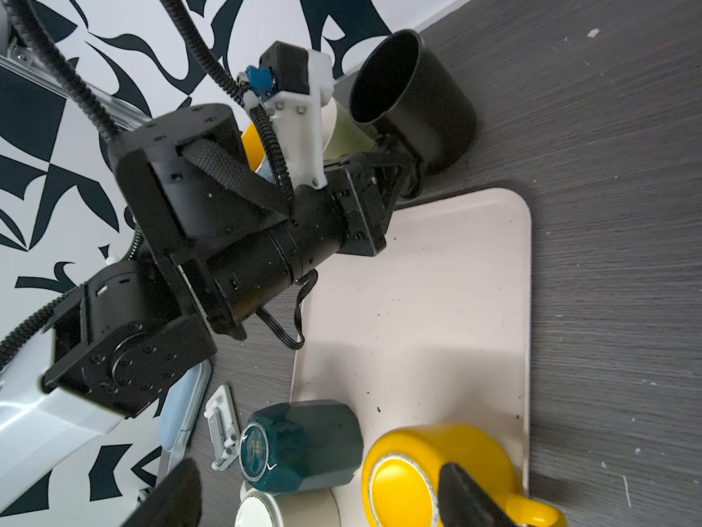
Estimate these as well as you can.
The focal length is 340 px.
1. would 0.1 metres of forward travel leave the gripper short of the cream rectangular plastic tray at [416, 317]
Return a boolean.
True
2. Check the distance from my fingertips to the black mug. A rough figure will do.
The fingertips are 0.28 metres from the black mug.
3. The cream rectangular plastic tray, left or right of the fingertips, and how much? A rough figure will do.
It comes to 0.10 metres right.
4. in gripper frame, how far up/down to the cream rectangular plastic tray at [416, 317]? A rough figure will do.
Go 0.10 metres down.
